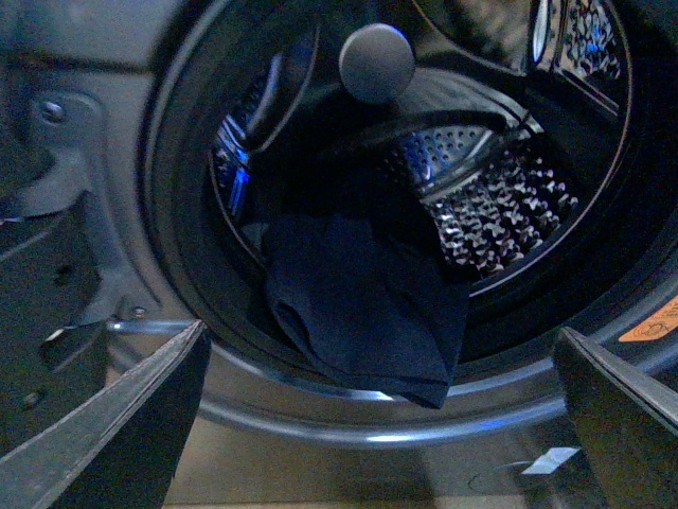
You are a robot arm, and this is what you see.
What depth does the camera see the clothes seen at (360, 309) at? Use millimeters. Answer: ~402 mm.
What depth does the camera see the spot at pixel (333, 293) at? Use millimeters. Answer: ~404 mm.
What depth does the camera see the spot at pixel (17, 422) at? Use millimeters. Answer: ~228 mm.
What depth does the camera see the spot at pixel (248, 140) at? Use millimeters. Answer: ~666 mm.
What depth does the camera see the spot at pixel (206, 51) at? Use millimeters. Answer: ~197 mm.
What depth does the camera see the spot at pixel (471, 144) at? Use millimeters. Answer: ~727 mm.
Looking at this photo, is the spot at pixel (72, 71) farther from the camera than the spot at pixel (475, 55)? (Y/N) Answer: N.
How far would I have to move to get from the spot at pixel (17, 422) to the clothes seen at (360, 309) in a straight line? Use millimeters. Answer: ~265 mm.
